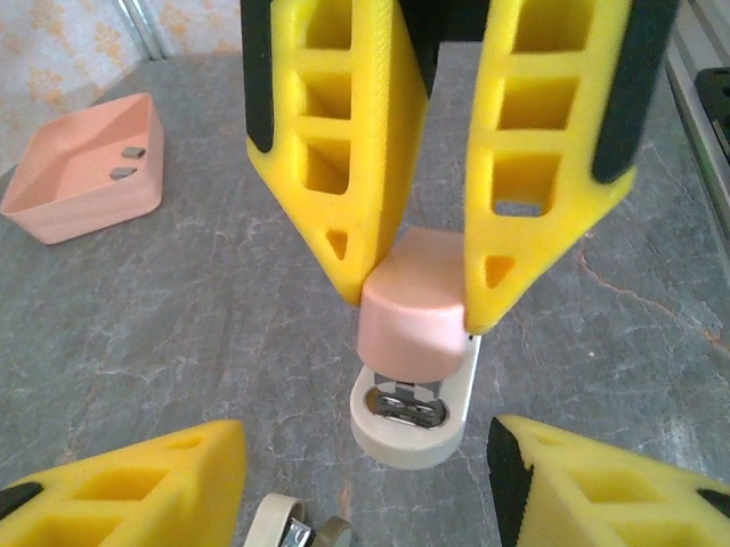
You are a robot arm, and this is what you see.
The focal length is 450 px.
Operator: am i left of the shallow pink tray located at (82, 207)
Robot: No
Operator: How far must the end effector move forward until its tips are level with the shallow pink tray located at (82, 207) in m?
Robot: 0.304 metres
